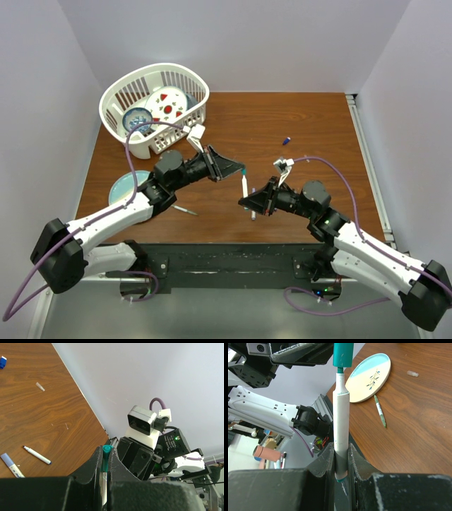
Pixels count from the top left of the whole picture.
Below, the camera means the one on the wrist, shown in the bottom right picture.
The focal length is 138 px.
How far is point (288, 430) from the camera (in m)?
0.810
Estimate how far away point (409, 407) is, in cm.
34.2
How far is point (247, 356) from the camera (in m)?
0.217
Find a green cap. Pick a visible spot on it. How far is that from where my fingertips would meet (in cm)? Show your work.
Where the fingertips would meet: at (341, 445), depth ≈ 14.9 cm
Green cap: at (343, 354), depth ≈ 8.3 cm
Ahead = object depth − fingertip depth = 8.3 − 14.9 = -6.6 cm
Right of the fingertips ≈ 0.2 cm
Down from the fingertips ≈ -6.3 cm
Straight-line distance = √(ahead² + right² + down²) = √((-6.6)² + 0.2² + (-6.3)²) = 9.1 cm
